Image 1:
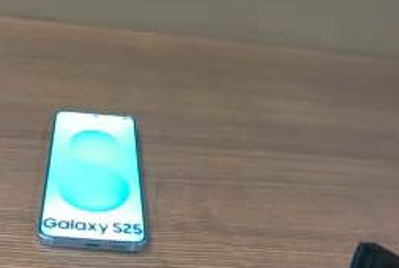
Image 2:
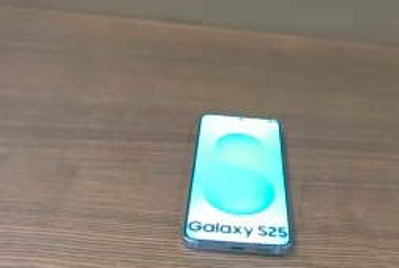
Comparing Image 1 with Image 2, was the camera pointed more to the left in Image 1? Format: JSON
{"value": "no"}
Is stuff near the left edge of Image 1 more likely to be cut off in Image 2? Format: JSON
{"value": "no"}
